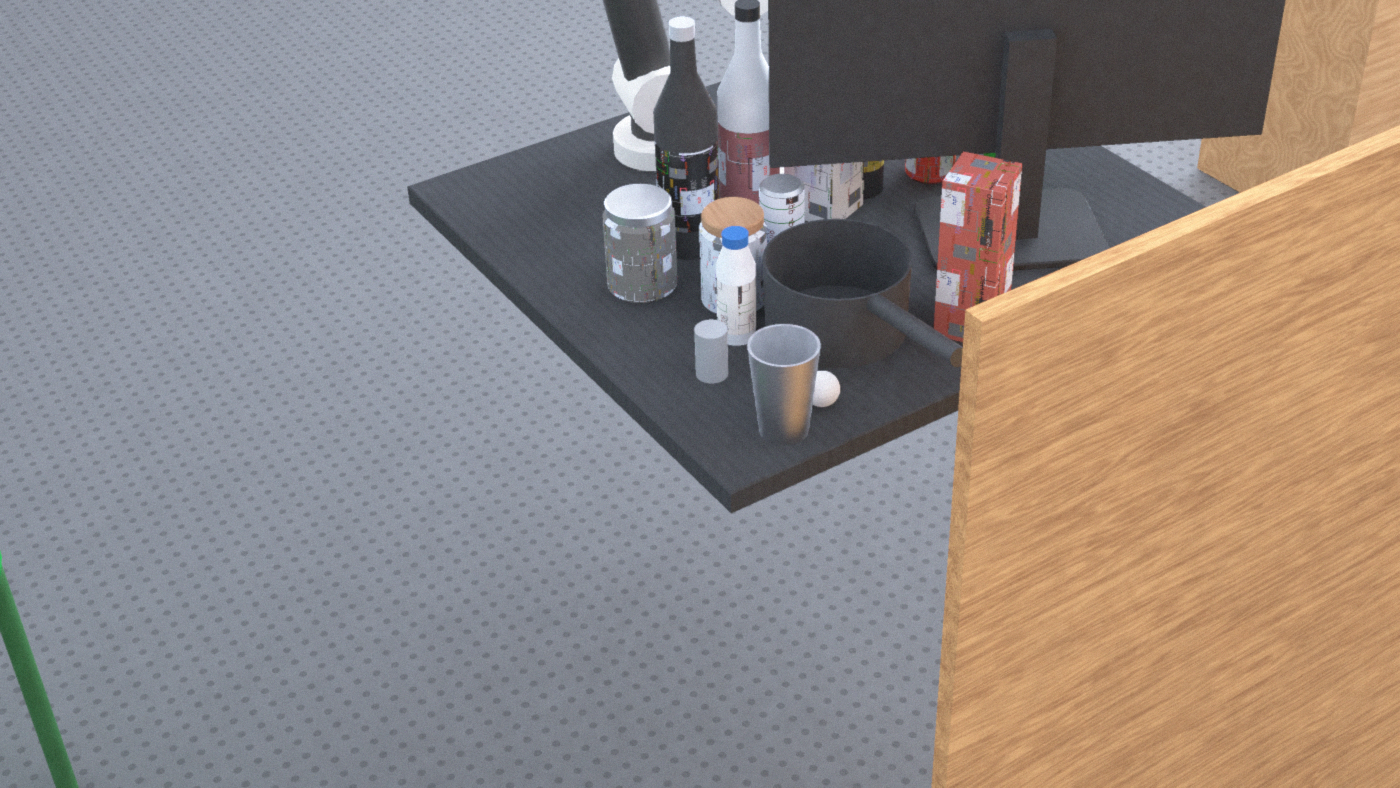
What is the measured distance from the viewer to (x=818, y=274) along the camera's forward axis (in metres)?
2.213

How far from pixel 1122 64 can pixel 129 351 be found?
1.962 m

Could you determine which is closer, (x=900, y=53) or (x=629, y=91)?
(x=900, y=53)

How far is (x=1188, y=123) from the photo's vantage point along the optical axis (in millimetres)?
2235

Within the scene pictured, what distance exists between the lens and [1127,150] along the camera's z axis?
3.838m

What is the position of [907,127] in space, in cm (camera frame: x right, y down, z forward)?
(24.7, -31.7, 220.5)

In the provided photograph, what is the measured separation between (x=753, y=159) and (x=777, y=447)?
0.432 meters

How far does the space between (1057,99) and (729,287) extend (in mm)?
466

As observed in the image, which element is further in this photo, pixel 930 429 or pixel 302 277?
pixel 302 277

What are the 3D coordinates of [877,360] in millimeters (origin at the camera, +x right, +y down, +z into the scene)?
(202, -38, 2106)

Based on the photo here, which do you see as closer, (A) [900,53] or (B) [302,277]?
(A) [900,53]

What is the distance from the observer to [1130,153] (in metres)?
3.828

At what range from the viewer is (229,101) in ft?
13.513

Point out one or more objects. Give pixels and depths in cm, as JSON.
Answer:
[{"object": "jar", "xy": [640, 243], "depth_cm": 215.5}, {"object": "cup", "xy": [783, 381], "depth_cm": 192.6}]

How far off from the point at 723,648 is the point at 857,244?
2.569ft

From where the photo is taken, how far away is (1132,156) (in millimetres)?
3818

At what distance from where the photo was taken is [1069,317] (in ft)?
4.822

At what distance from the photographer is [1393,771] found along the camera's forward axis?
2.330m
